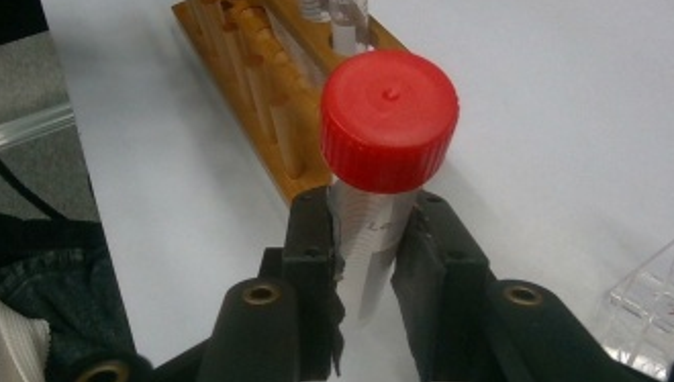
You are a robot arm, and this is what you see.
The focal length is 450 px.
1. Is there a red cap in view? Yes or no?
yes
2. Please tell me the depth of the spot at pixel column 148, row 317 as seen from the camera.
About 21.8 cm from the camera.
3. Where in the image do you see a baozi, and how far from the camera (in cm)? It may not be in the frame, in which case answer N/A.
N/A
